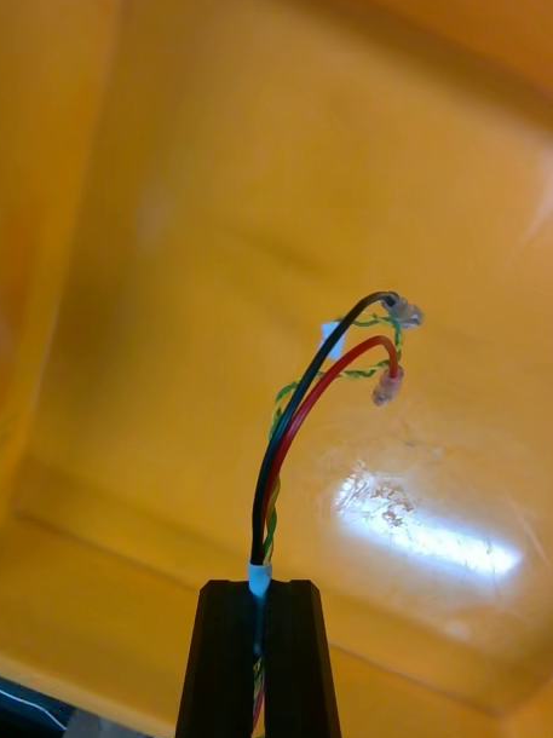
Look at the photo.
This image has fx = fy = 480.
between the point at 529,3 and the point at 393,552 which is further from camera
point at 393,552
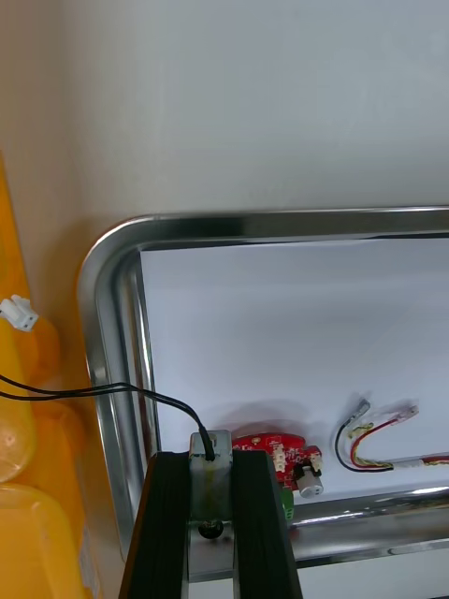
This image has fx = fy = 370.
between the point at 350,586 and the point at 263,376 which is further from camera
point at 350,586
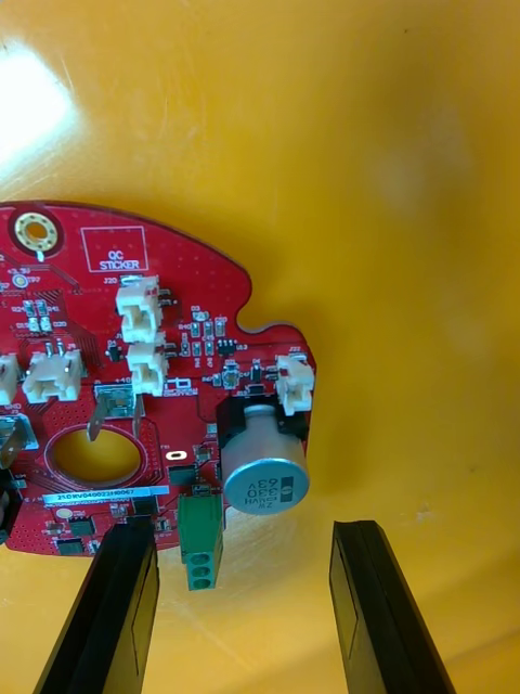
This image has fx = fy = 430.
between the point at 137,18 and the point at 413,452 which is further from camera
point at 413,452
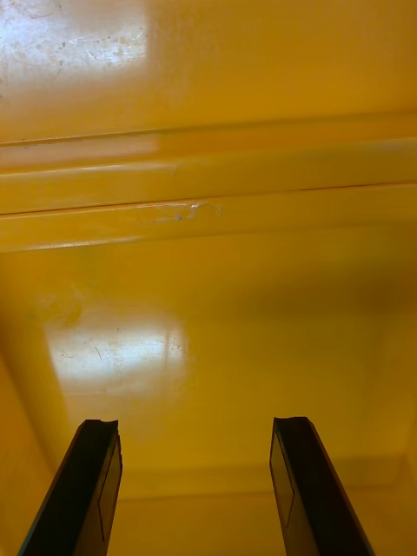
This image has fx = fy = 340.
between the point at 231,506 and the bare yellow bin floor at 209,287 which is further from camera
point at 231,506
